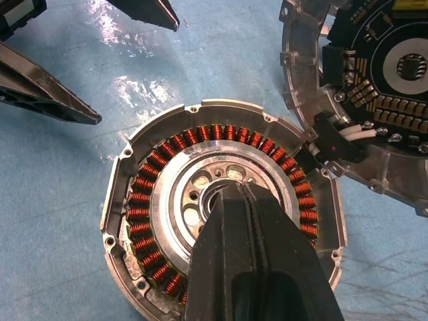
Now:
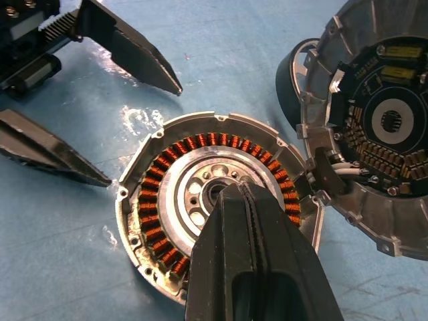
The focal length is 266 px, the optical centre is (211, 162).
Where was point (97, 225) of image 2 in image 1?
[93, 202]
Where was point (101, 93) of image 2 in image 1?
[96, 65]
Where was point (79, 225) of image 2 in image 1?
[75, 201]
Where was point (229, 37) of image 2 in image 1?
[232, 2]
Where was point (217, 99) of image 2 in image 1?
[220, 67]
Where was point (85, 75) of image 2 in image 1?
[78, 47]
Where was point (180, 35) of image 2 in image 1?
[179, 1]
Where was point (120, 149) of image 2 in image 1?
[116, 122]
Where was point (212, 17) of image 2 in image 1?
out of view
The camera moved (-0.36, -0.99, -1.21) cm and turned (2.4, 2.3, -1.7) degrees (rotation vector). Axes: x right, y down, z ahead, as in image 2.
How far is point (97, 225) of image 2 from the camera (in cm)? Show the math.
Match in image 1: (93, 202)
Lens distortion: small
Corrected for the turn = (93, 202) rotated by (-2.4, -2.3, 1.7) degrees = (78, 211)
Parallax in x = 78 − 97 = -19 px
Pixels from centre = 78 − 211 = -133 px
Depth = (focal length × move right − pixels from centre × move ahead) / parallax = (266 × (-0.36) − (-133) × (-1.21)) / (-19) = (-95.76 − 160.93) / (-19) = -256.69 / (-19) = 13.5 cm
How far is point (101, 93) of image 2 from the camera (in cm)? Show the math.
Match in image 1: (96, 65)
Lens distortion: small
Corrected for the turn = (96, 65) rotated by (-2.4, -2.3, 1.7) degrees = (88, 72)
Parallax in y = 72 − 93 = -21 px
Pixels from centre = 72 − 162 = -90 px
Depth = (focal length × move down − pixels from centre × move ahead) / parallax = (266 × (-0.99) − (-90) × (-1.21)) / (-21) = (-263.34 − 108.9) / (-21) = -372.24 / (-21) = 17.7 cm
